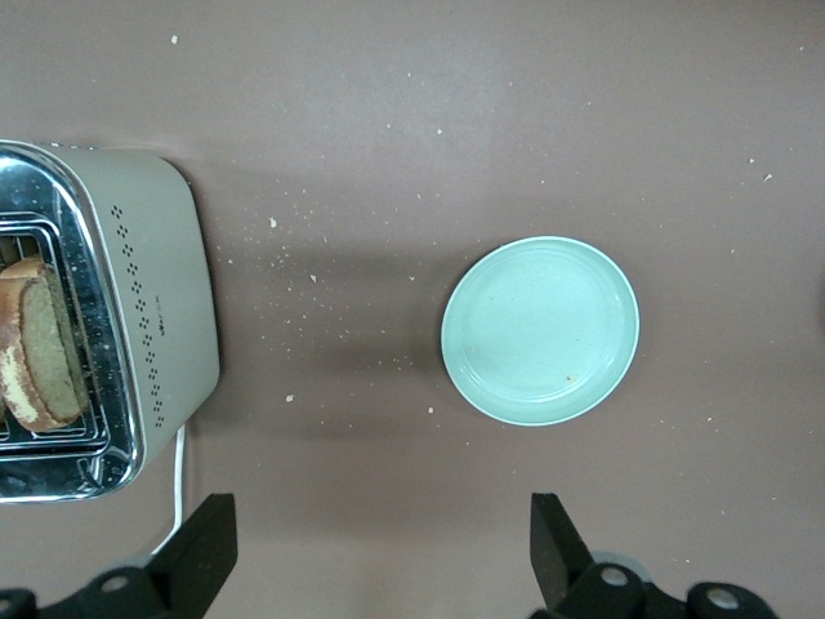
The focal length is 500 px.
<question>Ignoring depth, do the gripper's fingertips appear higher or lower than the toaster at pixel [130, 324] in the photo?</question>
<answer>lower</answer>
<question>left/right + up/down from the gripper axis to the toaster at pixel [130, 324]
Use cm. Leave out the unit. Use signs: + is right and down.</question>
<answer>(-18.6, -4.0)</answer>
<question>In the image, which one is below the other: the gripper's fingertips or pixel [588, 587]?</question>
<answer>pixel [588, 587]</answer>
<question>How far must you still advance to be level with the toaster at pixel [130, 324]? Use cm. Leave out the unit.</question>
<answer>18.0</answer>
